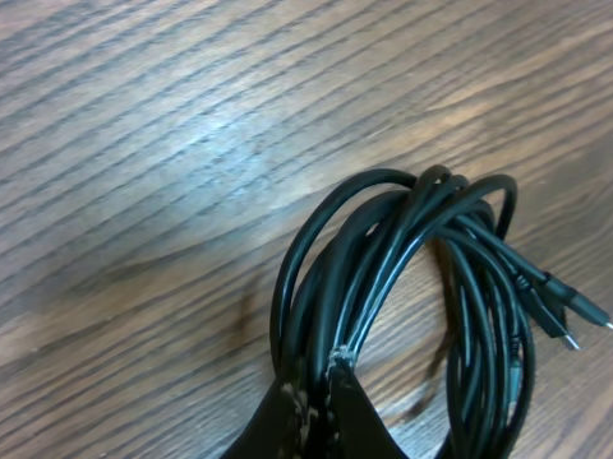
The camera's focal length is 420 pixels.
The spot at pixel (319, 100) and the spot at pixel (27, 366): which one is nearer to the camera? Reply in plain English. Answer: The nearer one is the spot at pixel (27, 366).
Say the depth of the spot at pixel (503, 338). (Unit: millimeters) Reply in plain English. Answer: Around 164 millimetres.
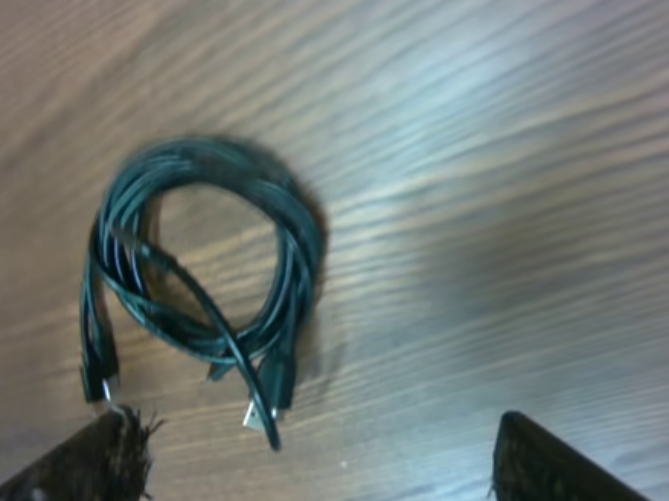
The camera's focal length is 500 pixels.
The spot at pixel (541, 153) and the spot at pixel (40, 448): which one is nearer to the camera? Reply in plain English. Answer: The nearer one is the spot at pixel (541, 153).
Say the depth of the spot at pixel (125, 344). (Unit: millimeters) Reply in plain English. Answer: Around 301 millimetres.
